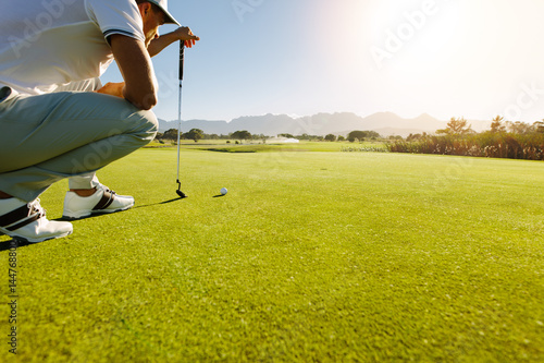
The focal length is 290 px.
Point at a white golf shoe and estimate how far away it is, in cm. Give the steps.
Position in the image: (95, 203)
Endpoints: (64, 207), (133, 198)
Apparent span = √((133 - 64)² + (207 - 198)²) = 70 px
True span ≈ 29.9 cm
Depth = focal length × true span / apparent span = 290 × 29.9 / 70 = 123.9 cm
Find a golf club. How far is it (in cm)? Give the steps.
Position in the image: (180, 118)
Endpoints: (180, 196), (181, 40)
Apparent span = √((181 - 180)² + (196 - 40)²) = 156 px
True span ≈ 81.3 cm
Depth = focal length × true span / apparent span = 290 × 81.3 / 156 = 151.1 cm
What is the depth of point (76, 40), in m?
1.119
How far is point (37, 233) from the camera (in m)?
1.129
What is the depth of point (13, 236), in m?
1.128
